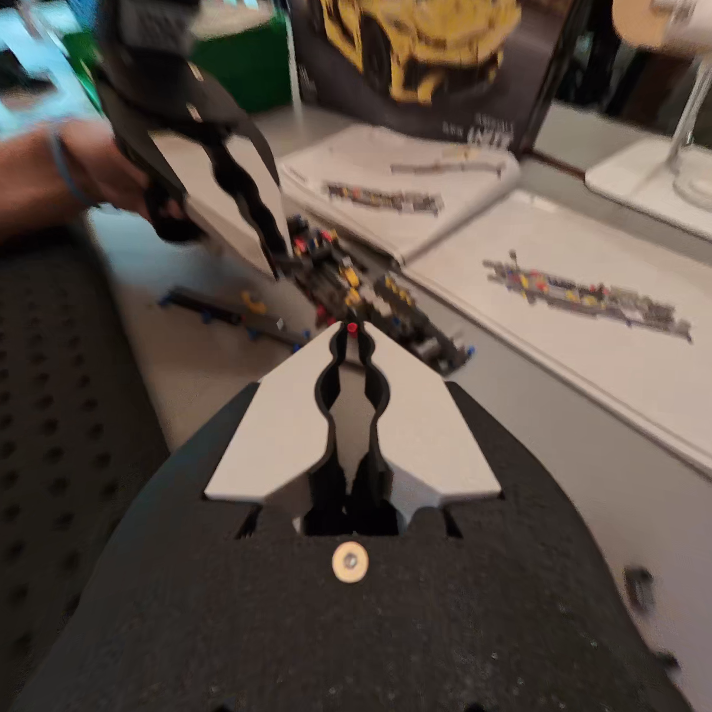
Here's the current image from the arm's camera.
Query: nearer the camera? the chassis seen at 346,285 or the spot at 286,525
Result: The spot at 286,525.
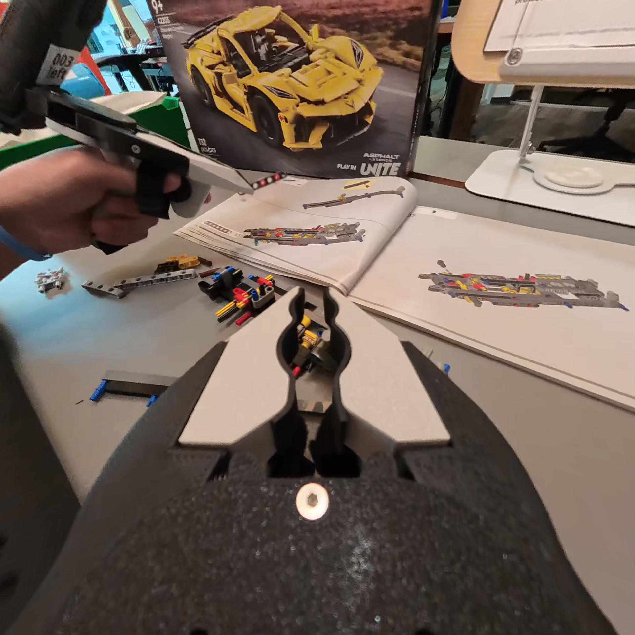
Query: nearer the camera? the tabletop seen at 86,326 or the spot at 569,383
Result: The spot at 569,383.
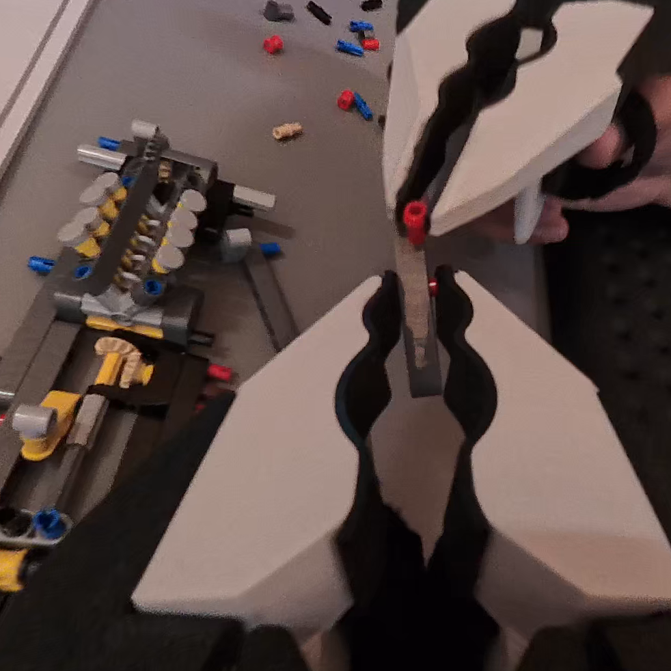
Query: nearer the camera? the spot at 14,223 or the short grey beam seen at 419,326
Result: The short grey beam seen at 419,326.
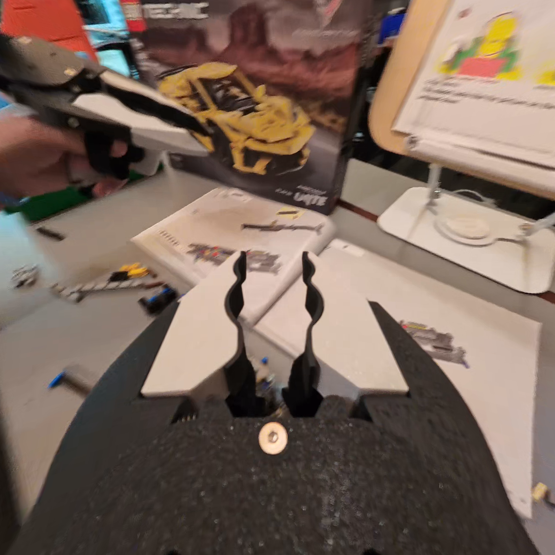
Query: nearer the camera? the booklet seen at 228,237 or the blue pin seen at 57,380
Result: The blue pin.
